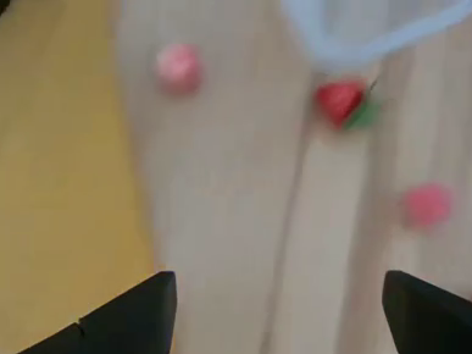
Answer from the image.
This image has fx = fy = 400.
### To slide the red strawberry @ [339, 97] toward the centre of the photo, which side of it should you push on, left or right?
right

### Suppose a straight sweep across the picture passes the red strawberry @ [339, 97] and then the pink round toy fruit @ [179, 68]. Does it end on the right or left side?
left

